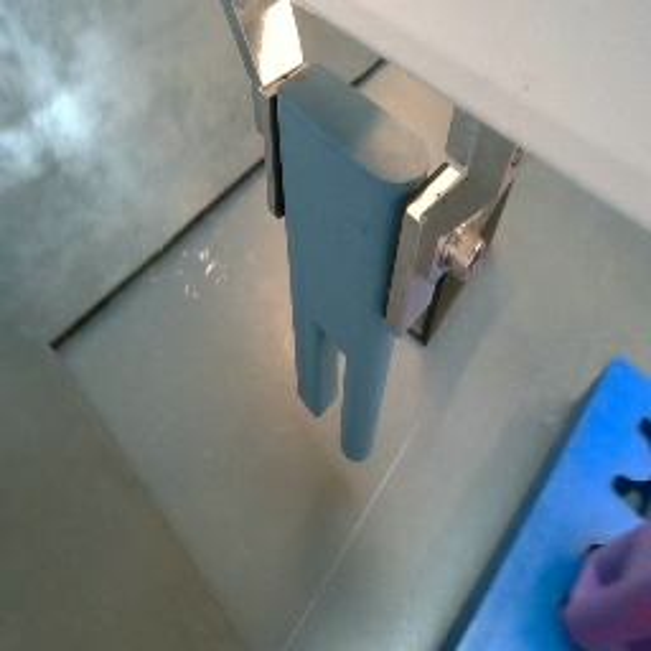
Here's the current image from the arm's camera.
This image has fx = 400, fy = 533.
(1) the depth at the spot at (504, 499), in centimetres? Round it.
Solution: 27 centimetres.
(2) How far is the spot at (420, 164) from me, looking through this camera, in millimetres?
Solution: The spot at (420, 164) sits about 109 millimetres away.
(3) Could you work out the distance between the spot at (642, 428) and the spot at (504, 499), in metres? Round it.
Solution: That's roughly 0.09 metres.
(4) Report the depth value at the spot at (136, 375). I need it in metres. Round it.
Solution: Depth: 0.32 metres.
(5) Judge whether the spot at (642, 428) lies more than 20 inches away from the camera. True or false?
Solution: False
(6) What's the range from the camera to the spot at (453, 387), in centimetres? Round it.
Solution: The depth is 31 centimetres.
